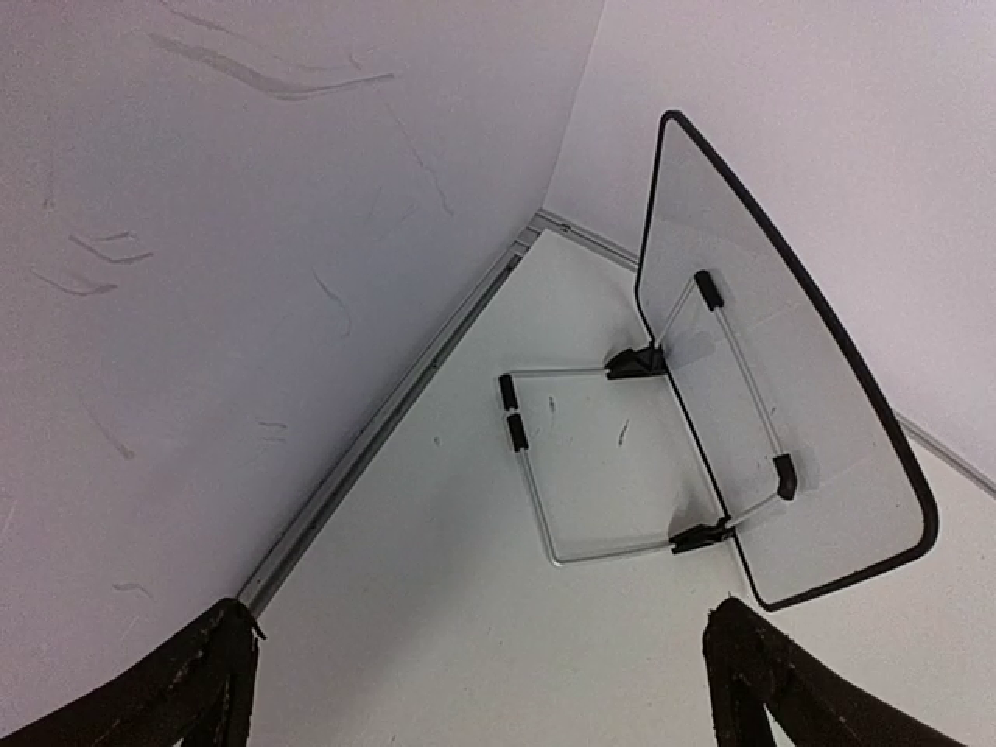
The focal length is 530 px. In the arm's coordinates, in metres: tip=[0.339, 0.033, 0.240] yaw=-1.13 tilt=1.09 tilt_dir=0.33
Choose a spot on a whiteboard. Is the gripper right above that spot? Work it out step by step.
Whiteboard: at (841, 467)
Going straight down, the gripper lands at: (404, 678)
Error right in the image ≈ 0.189 m
Error up in the image ≈ 0.073 m
Image right, in the arm's axes = (cos(yaw), sin(yaw)) = (cos(-1.13), sin(-1.13)) = (0.427, -0.904)
Image up, in the arm's axes = (-sin(yaw), cos(yaw)) = (0.904, 0.427)
Move = error right × image right + error up × image up = 0.189 × (0.427, -0.904) + 0.073 × (0.904, 0.427) = (0.147, -0.140) m
New position = tip + move = (0.339, 0.033) + (0.147, -0.140) = (0.486, -0.107) m
Distance to move = √(0.147² + (-0.140)²) = 0.203 m
Lined up (within 0.02 m)? 0.203 ≥ 0.02, so no
